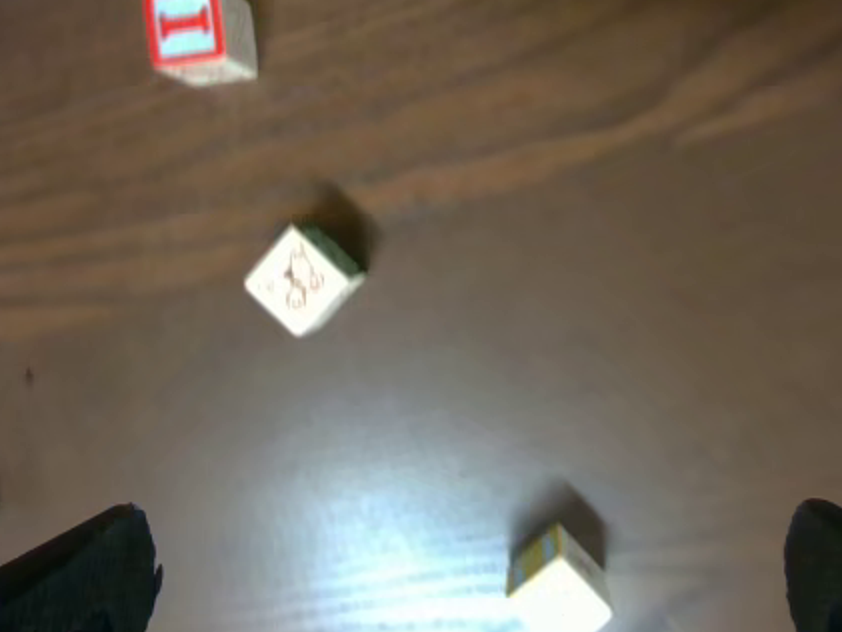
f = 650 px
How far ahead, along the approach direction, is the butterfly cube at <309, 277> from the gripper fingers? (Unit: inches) 6.1 in
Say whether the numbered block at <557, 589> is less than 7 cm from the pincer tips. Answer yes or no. no
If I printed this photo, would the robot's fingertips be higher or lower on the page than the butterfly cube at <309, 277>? lower
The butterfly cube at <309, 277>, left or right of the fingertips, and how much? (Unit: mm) 58 mm left
